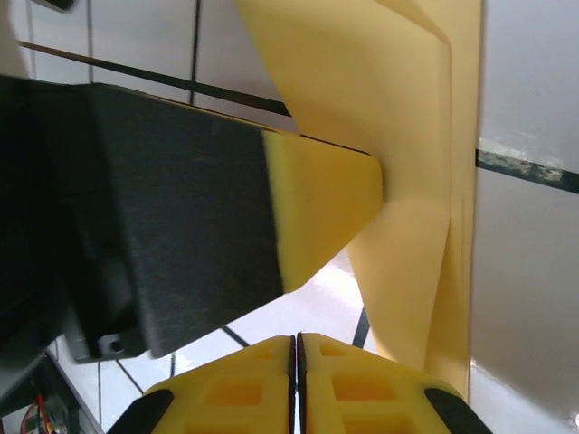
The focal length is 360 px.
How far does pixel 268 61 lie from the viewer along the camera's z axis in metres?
0.12

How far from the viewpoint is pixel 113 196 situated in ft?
0.23

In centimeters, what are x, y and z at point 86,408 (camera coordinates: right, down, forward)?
(-19.1, 17.7, 33.4)

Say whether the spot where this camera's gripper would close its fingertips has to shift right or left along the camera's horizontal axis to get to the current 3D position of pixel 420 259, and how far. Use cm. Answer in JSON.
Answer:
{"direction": "right", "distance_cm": 3.4}

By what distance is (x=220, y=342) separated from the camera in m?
0.17

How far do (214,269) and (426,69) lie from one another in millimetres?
71

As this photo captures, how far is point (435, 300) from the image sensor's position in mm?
97

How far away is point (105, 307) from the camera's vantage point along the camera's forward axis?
8.3cm

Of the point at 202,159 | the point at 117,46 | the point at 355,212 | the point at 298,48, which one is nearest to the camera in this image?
the point at 202,159

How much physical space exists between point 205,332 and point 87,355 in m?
0.03

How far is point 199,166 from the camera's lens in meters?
0.07

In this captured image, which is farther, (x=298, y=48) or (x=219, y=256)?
(x=298, y=48)

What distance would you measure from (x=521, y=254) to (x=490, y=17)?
0.176 feet

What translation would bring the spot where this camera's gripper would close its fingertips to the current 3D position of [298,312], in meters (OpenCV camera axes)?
(0.001, -0.001, 0.039)

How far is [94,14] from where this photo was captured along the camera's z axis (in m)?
0.19

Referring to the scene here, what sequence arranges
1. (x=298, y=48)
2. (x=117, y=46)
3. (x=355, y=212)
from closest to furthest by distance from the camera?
(x=355, y=212) < (x=298, y=48) < (x=117, y=46)

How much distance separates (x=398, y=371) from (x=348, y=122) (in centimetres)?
6.8

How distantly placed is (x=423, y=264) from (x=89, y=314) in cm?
8.5

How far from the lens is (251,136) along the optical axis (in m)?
0.07

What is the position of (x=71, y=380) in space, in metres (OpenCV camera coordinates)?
(-0.215, 0.158, 0.350)

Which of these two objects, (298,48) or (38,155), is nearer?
(38,155)

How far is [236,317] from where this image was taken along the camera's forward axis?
0.255 feet

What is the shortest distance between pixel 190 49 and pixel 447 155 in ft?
0.37

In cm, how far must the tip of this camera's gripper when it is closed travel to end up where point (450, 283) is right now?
4.4

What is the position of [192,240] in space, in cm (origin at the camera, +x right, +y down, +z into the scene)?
(-1.9, 0.4, 7.1)

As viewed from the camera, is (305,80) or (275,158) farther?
(305,80)

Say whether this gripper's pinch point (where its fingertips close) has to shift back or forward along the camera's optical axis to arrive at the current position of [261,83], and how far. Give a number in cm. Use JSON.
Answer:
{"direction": "forward", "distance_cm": 3.1}
